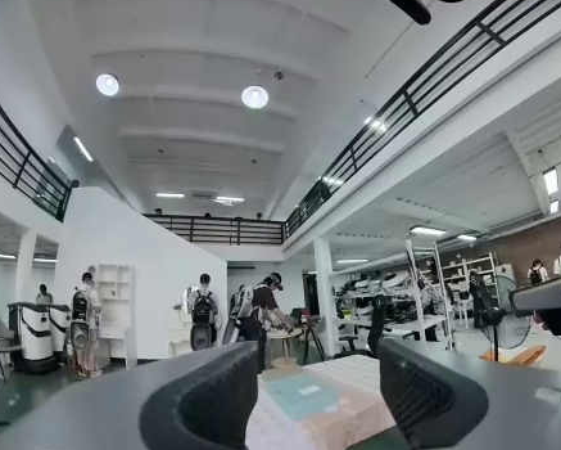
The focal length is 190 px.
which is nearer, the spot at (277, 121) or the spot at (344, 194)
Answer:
The spot at (344, 194) is nearer the lens.
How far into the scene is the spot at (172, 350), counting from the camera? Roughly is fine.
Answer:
Roughly 3.1 meters from the viewpoint.
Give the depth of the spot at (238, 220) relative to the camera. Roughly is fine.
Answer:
It's about 6.3 meters away.
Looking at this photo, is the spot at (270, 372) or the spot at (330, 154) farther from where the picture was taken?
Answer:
The spot at (330, 154), I'd say.
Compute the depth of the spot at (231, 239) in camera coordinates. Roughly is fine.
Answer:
Maybe 6.0 meters.
